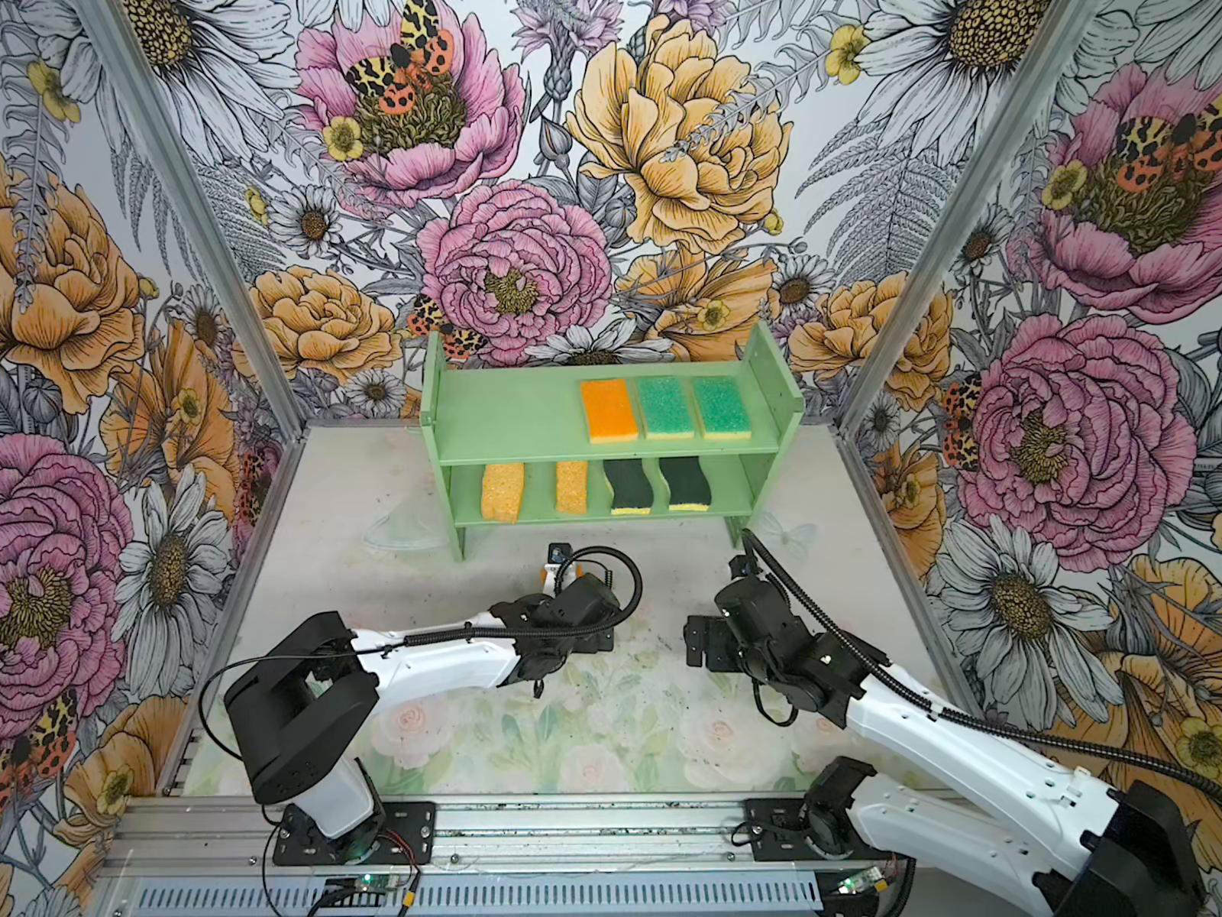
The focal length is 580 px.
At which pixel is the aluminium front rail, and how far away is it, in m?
(513, 832), 0.765 m
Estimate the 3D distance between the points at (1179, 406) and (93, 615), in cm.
127.6
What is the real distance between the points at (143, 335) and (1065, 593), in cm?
130.0
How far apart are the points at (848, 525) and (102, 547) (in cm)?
118.7
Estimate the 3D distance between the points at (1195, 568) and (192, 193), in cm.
136.4
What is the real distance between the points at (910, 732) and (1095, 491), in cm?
46.8
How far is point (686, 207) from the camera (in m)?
0.947
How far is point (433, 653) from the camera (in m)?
0.525
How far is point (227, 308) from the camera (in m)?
1.026
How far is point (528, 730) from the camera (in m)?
0.841
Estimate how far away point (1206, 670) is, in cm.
60.0
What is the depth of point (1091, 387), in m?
0.726
